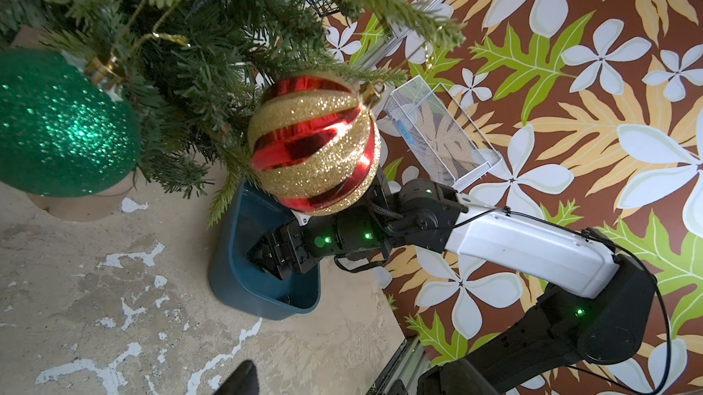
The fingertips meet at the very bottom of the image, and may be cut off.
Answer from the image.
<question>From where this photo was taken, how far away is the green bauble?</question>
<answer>The green bauble appears at a camera distance of 4.1 in.</answer>
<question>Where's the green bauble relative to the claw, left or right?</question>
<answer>The side of the gripper that the green bauble is on is the left.</answer>
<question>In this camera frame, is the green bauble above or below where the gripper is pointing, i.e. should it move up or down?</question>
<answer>Seen from the hand camera, aiming at the green bauble calls for a shift up.</answer>
